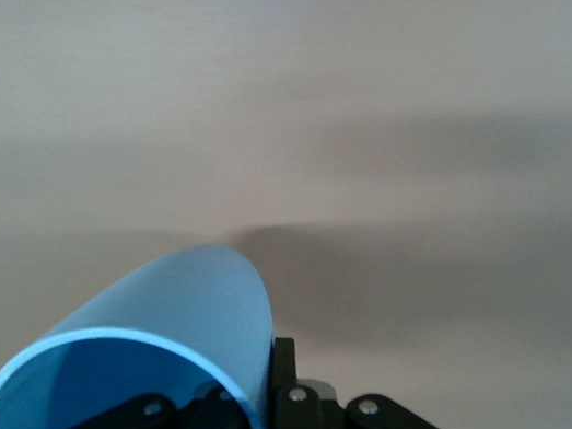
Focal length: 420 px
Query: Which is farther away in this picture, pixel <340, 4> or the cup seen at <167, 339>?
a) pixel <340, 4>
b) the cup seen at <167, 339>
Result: a) pixel <340, 4>
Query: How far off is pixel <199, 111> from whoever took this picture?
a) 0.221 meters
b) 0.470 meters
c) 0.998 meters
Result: a) 0.221 meters
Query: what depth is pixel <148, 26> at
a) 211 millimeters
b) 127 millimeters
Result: a) 211 millimeters
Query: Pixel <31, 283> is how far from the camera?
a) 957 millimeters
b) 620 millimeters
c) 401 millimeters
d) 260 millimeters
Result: d) 260 millimeters
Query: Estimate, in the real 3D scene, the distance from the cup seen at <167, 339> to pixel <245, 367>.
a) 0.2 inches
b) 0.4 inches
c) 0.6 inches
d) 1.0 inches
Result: d) 1.0 inches
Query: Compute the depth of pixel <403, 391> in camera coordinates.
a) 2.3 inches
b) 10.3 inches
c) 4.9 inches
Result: b) 10.3 inches
